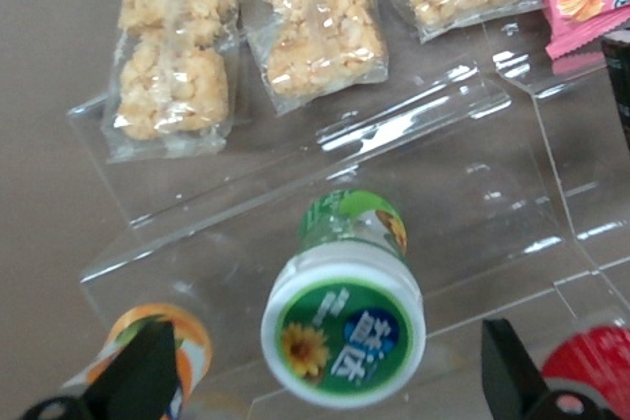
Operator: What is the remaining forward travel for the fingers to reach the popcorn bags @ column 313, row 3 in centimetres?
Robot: 13.1
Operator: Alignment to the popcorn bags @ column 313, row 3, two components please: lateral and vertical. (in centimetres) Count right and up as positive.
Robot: (-1.8, 11.1)
